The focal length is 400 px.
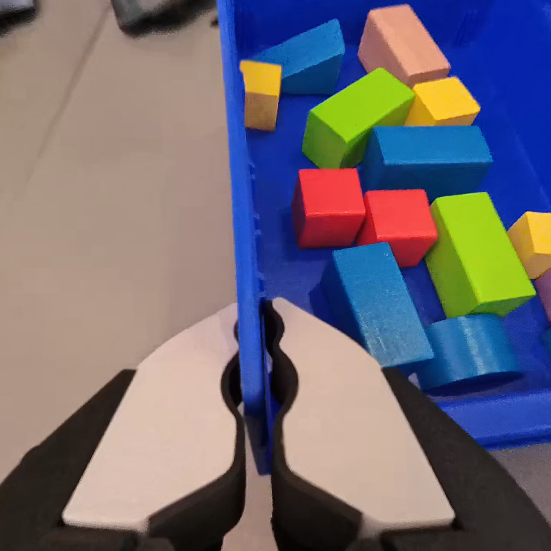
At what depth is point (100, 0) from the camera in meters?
0.528

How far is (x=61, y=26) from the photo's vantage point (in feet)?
1.677

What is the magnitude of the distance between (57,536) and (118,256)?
0.261m

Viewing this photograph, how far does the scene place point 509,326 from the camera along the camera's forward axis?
21.0 cm

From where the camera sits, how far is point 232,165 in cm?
13.0

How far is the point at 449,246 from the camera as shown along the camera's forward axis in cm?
20.2

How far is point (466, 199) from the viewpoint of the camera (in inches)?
8.36

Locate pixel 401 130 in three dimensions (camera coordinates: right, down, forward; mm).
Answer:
(65, -72, 227)

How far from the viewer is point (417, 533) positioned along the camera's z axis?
0.057 m

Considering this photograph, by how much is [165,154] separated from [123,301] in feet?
0.446

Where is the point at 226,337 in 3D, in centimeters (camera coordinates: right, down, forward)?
(-1.3, 1.8, 10.4)

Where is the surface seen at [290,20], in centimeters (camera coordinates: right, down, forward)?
(0.8, -16.3, 29.4)

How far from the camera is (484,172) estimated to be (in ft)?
0.742

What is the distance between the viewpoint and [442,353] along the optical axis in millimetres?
183

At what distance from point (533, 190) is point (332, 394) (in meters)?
0.240
